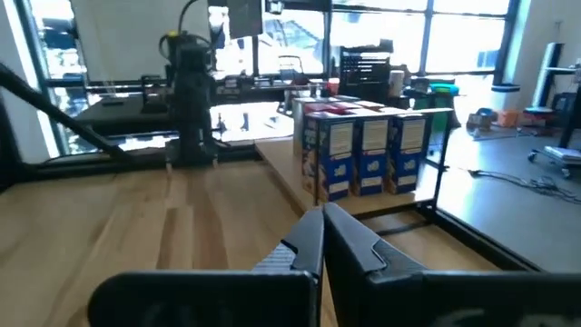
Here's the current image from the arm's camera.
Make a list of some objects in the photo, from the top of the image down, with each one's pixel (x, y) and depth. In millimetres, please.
- white board: [119, 39]; 2779 mm
- orange box: [506, 118]; 4472 mm
- blue cereal box: [370, 138]; 423 mm
- blue cereal box: [406, 141]; 428 mm
- blue cereal box: [327, 144]; 402 mm
- wooden shelf board: [279, 153]; 658 mm
- wheeled stand: [566, 167]; 2834 mm
- black cable: [543, 185]; 2571 mm

